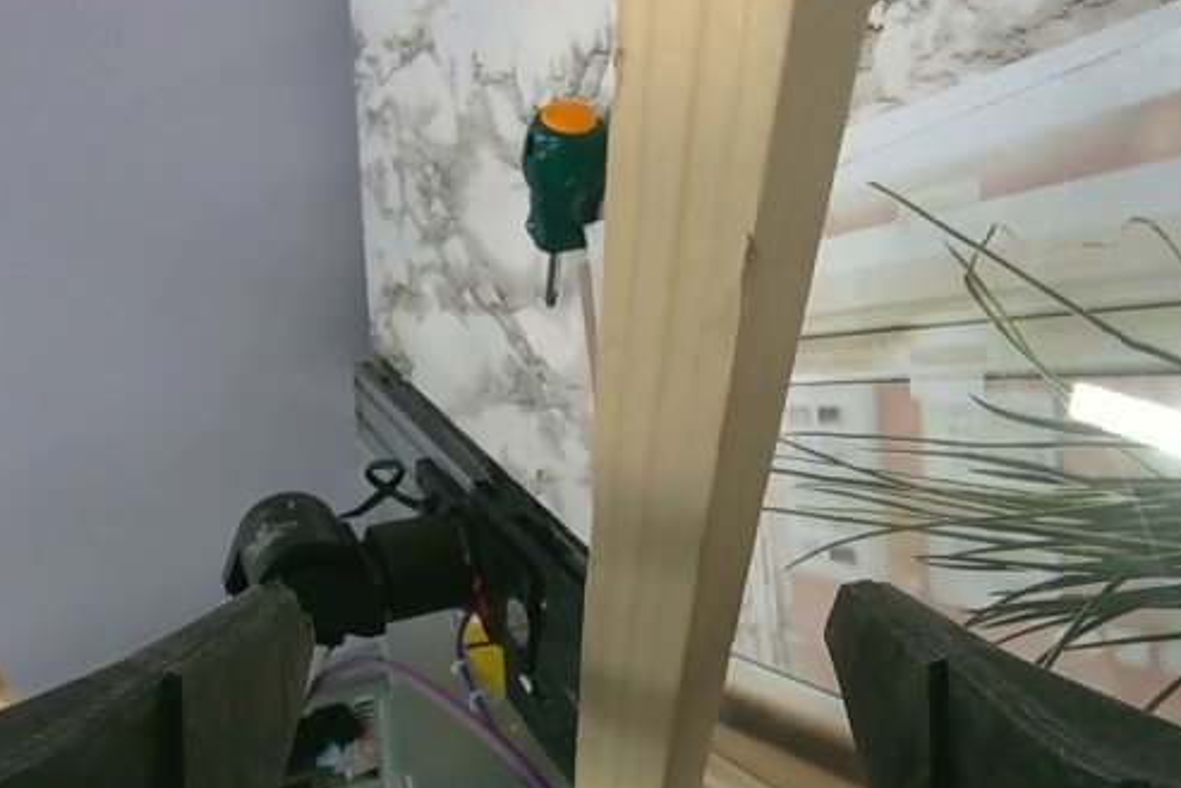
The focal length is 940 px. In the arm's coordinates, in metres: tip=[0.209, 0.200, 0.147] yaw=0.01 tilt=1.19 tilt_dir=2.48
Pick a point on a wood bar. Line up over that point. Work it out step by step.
Wood bar: at (712, 348)
Where the gripper would land: (1097, 491)
Gap right in the image: about 0.050 m (measured parallel to the ground, though from here the point appears left of the landing spot)
Gap up in the image: about 0.045 m
Image right, in the arm's axes = (cos(yaw), sin(yaw)) = (cos(0.01), sin(0.01)) = (1.000, 0.010)
Image up, in the arm's axes = (-sin(yaw), cos(yaw)) = (-0.010, 1.000)
Move = gap right * image right + gap up * image up = 0.050 * (1.000, 0.010) + 0.045 * (-0.010, 1.000) = (0.050, 0.045) m
Target = tip + move = (0.209, 0.200) + (0.050, 0.045) = (0.259, 0.245) m
Length of the move = sqrt(0.050^2 + 0.045^2) = 0.067 m
Lined up already (within 0.02 m)? 0.067 >= 0.02, so no
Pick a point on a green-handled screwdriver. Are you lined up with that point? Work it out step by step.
Green-handled screwdriver: at (568, 135)
Where the gripper would land: (1097, 491)
Gap right in the image: about -0.216 m
Gap up in the image: about 0.090 m
Image right, in the arm's axes = (cos(yaw), sin(yaw)) = (cos(0.01), sin(0.01)) = (1.000, 0.010)
Image up, in the arm's axes = (-sin(yaw), cos(yaw)) = (-0.010, 1.000)
Move = gap right * image right + gap up * image up = -0.216 * (1.000, 0.010) + 0.090 * (-0.010, 1.000) = (-0.217, 0.088) m
Target = tip + move = (0.209, 0.200) + (-0.217, 0.088) = (-0.008, 0.288) m
Length of the move = sqrt((-0.217)^2 + 0.088^2) = 0.234 m
Lined up (within 0.02 m)? 0.234 >= 0.02, so no
